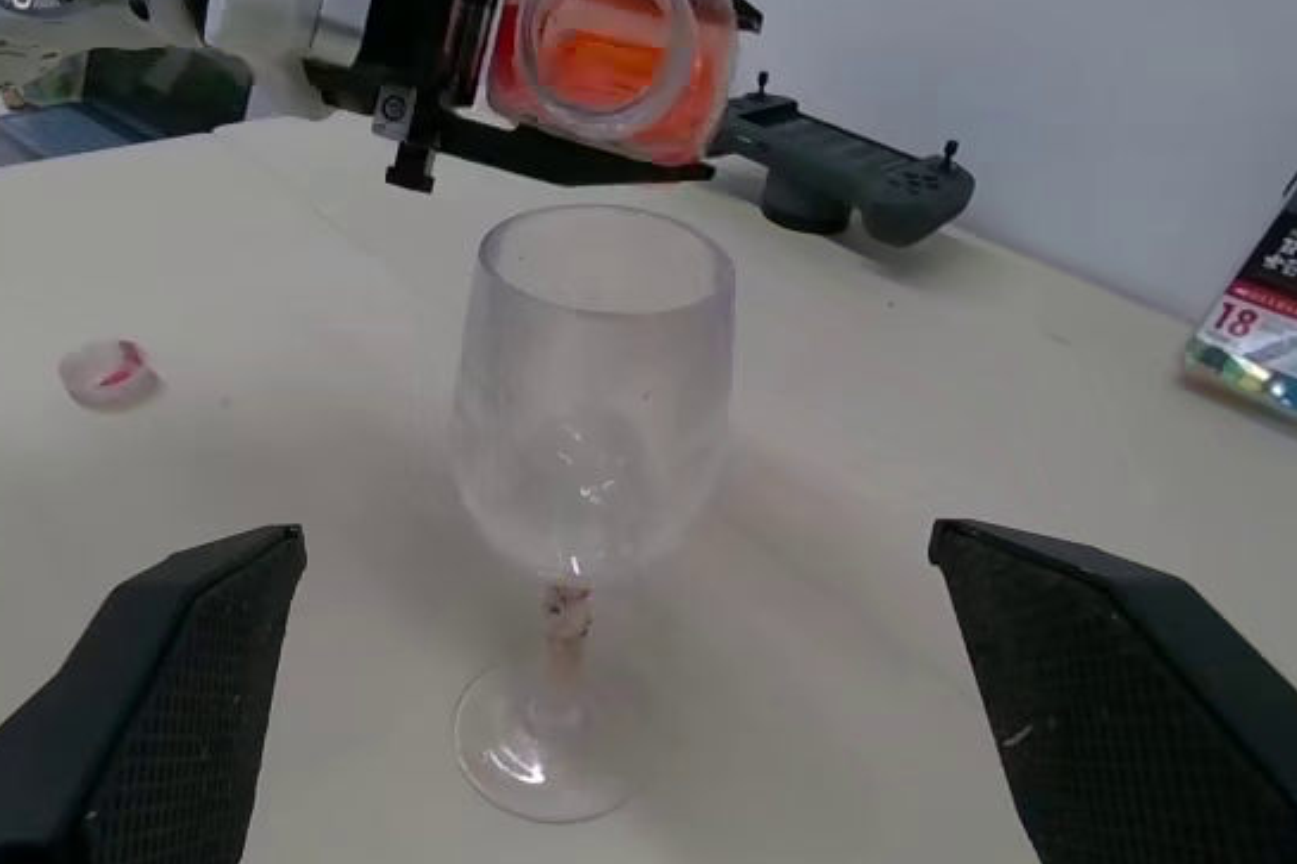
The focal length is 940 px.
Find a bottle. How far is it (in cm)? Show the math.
Position in the image: (615, 55)
Endpoints: (502, 13), (728, 80)
Size in the image = sqrt((728 - 502)**2 + (80 - 13)**2) = 236 px
Real size ~ 5.5 cm
Depth = focal length * real size / size in the image = 940 * 5.5 / 236 = 21.9 cm
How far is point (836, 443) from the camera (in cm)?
45.3
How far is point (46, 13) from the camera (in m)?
0.239
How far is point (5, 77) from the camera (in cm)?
26.0
